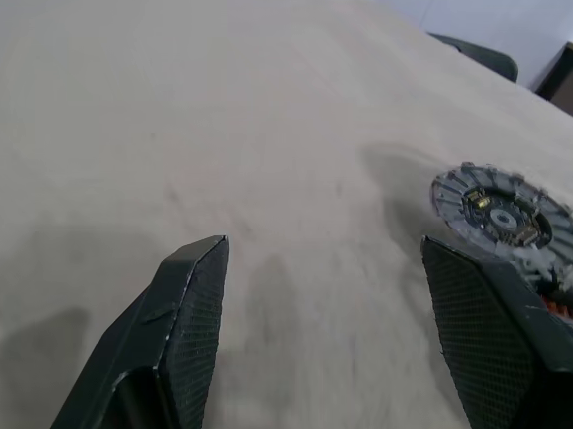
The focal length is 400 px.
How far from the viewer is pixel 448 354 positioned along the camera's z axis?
0.312 feet

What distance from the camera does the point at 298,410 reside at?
117mm

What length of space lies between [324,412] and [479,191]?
0.135 m

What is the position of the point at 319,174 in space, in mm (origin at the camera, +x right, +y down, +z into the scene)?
(18, -22, 215)

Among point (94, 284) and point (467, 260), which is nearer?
point (467, 260)

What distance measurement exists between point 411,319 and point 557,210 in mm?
98

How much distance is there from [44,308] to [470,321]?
117mm

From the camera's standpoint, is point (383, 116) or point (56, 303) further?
point (383, 116)

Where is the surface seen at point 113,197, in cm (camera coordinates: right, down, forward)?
(-7.0, -0.7, 16.0)

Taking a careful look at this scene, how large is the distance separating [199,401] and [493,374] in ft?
0.184

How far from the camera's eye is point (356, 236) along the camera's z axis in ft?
0.610

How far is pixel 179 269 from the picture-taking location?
0.078 m

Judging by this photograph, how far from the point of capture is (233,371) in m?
0.119

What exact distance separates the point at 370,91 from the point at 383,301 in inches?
8.85

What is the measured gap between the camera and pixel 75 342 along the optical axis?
0.374ft

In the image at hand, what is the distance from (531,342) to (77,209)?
14.9 centimetres

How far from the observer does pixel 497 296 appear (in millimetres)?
69

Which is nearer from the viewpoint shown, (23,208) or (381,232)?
(23,208)

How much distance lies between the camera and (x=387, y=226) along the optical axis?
19.9cm

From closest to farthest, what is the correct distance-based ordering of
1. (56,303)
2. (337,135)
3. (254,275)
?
1. (56,303)
2. (254,275)
3. (337,135)

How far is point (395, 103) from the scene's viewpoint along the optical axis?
328 mm

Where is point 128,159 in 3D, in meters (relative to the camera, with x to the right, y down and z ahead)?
(-0.071, -0.025, 0.179)

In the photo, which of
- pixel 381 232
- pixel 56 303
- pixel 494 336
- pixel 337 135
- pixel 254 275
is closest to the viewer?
pixel 494 336
